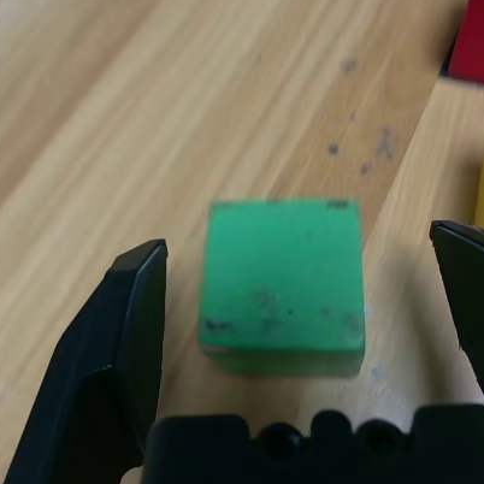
**Question:** Edge to edge, how wide is the green block at pixel (281, 287)? Measure in centimetres. Leave out the unit.
**Answer:** 4.2

**Question:** Give the depth of the green block at pixel (281, 287) relative to the camera. Measure in centimetres. Leave out the unit.
**Answer:** 12.2

